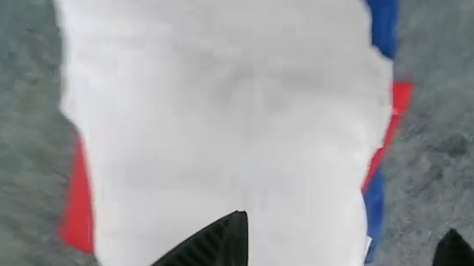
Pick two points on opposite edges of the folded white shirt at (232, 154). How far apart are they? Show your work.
True size ≈ 14.7 cm
Endpoints: (84, 154), (381, 154)
Apparent size = 381 − 84 = 297 px
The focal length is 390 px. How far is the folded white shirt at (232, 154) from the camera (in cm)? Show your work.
Distance from the camera = focal length × true size ÷ apparent size = 390 × 14.7 ÷ 297 = 19.3 cm
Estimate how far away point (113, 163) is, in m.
0.190
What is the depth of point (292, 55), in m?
0.175
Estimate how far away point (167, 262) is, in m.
0.100
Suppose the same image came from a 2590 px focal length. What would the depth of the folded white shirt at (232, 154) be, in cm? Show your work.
Distance from the camera = focal length × true size ÷ apparent size = 2590 × 14.7 ÷ 297 = 128.2 cm
